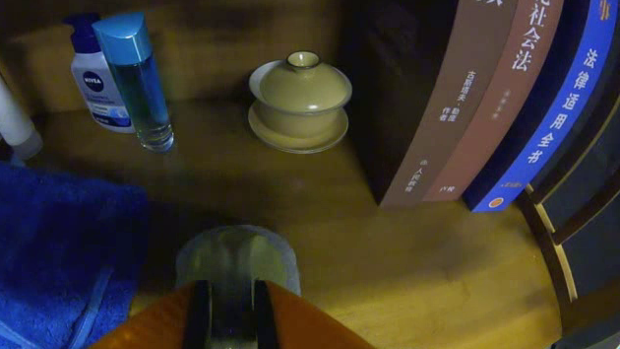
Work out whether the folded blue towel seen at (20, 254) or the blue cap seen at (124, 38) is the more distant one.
the blue cap
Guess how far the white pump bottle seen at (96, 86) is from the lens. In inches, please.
8.8 inches
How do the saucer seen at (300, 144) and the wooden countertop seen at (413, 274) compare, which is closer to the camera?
the wooden countertop
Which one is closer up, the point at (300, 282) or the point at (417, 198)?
the point at (300, 282)
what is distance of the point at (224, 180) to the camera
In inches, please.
9.8 inches
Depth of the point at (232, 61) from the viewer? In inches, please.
11.2 inches
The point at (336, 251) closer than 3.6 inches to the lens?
nope
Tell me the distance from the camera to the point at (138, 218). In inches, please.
7.3 inches
